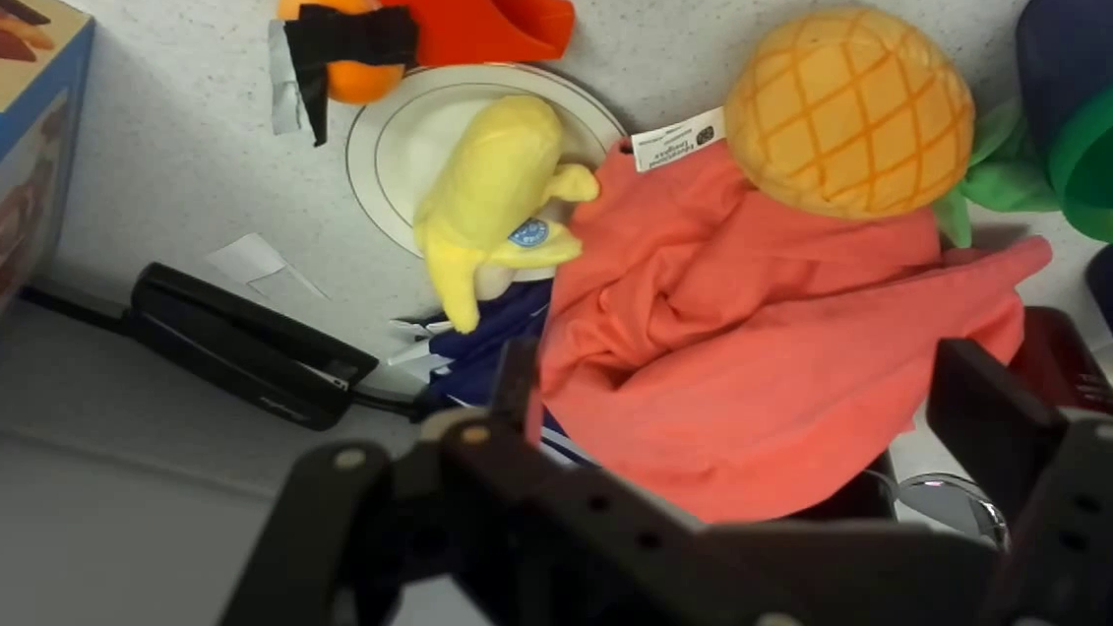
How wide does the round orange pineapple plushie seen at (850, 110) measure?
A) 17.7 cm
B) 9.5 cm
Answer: B
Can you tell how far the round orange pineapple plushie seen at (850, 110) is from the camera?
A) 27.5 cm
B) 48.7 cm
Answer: A
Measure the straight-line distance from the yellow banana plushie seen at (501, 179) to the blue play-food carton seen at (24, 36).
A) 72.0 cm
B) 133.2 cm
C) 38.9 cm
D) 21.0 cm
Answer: D
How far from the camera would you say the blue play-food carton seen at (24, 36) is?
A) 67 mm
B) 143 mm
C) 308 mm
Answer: C
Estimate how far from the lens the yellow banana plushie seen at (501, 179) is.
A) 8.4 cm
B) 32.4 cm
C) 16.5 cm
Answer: B
